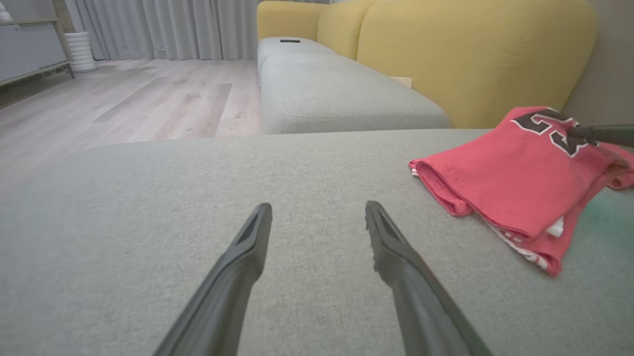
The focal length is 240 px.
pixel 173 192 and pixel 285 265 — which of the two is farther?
pixel 173 192

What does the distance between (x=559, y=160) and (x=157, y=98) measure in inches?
85.59

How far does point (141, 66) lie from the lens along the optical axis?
8.978 feet

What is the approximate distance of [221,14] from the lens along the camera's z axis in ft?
9.962

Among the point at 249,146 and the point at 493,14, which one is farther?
the point at 493,14

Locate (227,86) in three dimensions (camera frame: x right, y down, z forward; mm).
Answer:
(-785, -897, 2118)

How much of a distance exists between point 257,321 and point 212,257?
0.228ft

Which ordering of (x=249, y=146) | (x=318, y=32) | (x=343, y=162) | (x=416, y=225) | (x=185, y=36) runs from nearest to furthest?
1. (x=416, y=225)
2. (x=343, y=162)
3. (x=249, y=146)
4. (x=318, y=32)
5. (x=185, y=36)

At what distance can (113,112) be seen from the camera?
1488 mm

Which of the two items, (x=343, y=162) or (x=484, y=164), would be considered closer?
(x=484, y=164)

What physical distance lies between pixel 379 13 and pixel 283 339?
1.540 metres

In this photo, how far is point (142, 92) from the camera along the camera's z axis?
73.70 inches

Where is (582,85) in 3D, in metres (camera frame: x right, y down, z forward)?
(0.784, -0.304, 0.664)

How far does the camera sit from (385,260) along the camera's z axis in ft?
0.268

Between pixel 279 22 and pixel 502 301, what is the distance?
2.951 m

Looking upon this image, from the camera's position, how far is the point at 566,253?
0.231 meters

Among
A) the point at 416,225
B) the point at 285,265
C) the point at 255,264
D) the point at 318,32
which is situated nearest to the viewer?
the point at 255,264

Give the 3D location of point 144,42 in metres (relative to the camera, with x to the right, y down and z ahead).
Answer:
(-2.229, -1.887, 3.022)

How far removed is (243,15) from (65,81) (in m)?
2.116

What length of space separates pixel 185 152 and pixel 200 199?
134 mm

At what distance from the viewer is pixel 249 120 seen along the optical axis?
1.483m

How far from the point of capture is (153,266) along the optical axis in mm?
198

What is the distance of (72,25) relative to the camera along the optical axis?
231.2 centimetres
